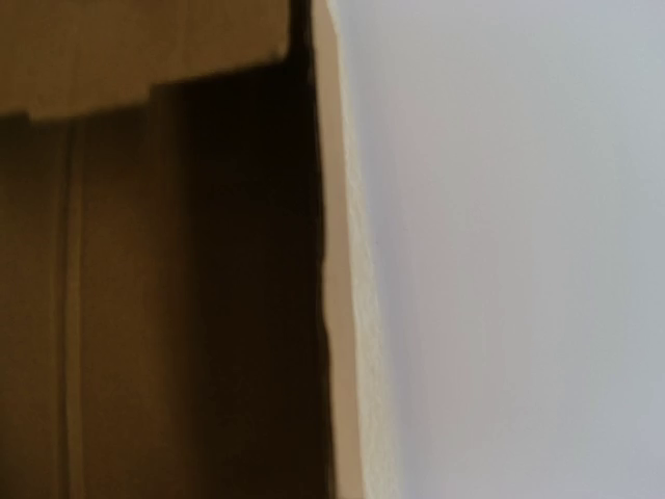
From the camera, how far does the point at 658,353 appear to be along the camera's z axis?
20.08 inches

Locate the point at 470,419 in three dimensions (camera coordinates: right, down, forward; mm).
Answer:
(162, 193, 576)

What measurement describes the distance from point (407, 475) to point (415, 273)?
0.799 feet

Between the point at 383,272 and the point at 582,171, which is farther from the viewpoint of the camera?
the point at 383,272

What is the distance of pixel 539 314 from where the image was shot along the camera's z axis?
1.797ft

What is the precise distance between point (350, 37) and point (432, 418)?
450 mm

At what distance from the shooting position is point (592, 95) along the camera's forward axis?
0.517 metres

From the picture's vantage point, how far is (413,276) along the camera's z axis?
58.7cm

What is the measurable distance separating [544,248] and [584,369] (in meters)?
0.139

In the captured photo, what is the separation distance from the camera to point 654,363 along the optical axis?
51.2 cm

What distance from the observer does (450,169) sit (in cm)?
56.8

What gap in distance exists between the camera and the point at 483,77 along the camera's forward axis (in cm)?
55.1

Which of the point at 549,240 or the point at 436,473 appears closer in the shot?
the point at 549,240

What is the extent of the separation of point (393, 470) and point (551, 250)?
29.0cm

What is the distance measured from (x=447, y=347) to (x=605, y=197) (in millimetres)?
237

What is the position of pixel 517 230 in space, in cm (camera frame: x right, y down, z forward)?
(20.4, -2.1, 55.0)

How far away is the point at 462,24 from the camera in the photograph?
1.816 ft

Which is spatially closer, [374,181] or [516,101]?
[516,101]

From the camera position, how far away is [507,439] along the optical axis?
1.851 feet

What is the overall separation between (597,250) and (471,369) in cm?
19.0

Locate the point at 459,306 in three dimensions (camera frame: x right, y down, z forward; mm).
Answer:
(146, 62, 574)
